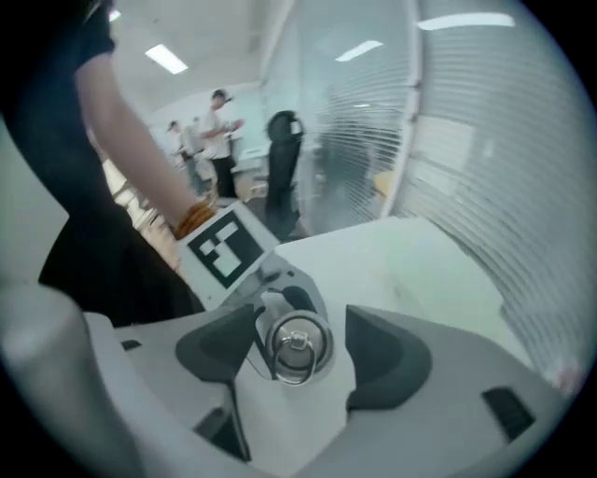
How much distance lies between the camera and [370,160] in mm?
501

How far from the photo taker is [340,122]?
58.9 cm

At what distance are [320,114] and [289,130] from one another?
29.6 centimetres

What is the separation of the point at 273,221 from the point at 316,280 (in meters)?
0.71

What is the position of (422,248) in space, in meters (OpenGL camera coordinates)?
(0.268, -0.025, -0.247)

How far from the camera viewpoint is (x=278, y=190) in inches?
32.04

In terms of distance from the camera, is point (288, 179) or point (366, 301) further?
point (288, 179)

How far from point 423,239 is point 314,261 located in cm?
26.8

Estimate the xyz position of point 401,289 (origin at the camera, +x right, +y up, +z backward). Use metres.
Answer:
(0.174, -0.089, -0.199)

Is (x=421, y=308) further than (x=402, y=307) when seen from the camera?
No

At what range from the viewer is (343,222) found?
2.813ft

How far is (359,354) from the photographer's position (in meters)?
0.07

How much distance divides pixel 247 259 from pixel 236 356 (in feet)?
0.26

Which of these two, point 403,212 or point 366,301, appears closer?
point 366,301

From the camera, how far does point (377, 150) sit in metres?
0.45

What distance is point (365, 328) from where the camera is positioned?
2.58 inches

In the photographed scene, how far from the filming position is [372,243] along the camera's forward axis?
0.907 feet

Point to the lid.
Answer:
[298,344]
